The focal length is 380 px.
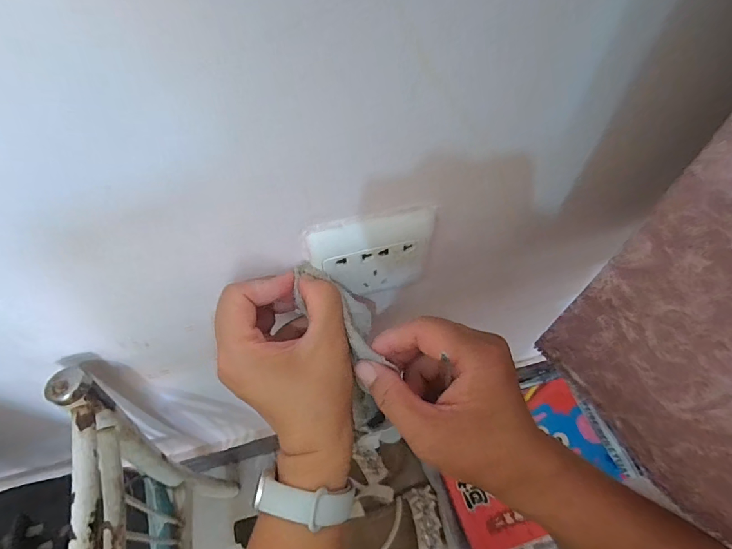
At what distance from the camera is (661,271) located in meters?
0.182

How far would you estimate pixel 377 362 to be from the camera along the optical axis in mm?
231

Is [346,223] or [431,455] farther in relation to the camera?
[346,223]

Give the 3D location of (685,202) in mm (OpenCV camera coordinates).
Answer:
(131, -29, 157)

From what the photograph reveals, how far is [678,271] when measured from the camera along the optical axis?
6.89 inches

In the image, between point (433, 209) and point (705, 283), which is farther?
point (433, 209)

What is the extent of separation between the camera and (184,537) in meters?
0.440

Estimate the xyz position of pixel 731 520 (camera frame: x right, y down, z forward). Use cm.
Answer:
(19.9, 13.4, 20.9)

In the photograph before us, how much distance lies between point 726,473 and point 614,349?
0.074m

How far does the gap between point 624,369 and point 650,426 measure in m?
0.035

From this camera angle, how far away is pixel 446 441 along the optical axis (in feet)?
0.661

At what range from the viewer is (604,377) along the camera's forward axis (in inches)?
9.93

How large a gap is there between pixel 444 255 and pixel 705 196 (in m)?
0.161

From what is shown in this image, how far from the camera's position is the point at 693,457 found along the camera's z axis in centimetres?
20.4

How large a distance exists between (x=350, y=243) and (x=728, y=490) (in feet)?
0.783

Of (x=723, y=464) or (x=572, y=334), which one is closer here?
(x=723, y=464)

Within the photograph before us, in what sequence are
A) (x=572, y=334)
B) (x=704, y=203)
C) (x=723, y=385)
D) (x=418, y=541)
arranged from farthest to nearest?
(x=418, y=541), (x=572, y=334), (x=723, y=385), (x=704, y=203)

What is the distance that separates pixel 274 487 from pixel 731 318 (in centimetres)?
23.5

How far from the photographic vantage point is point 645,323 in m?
0.205

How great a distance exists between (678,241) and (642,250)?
0.056 feet

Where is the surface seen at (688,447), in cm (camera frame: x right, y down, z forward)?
(17.2, 9.2, 20.4)

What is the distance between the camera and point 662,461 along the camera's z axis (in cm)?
23.0

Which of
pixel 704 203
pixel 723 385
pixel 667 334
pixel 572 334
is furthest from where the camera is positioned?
pixel 572 334
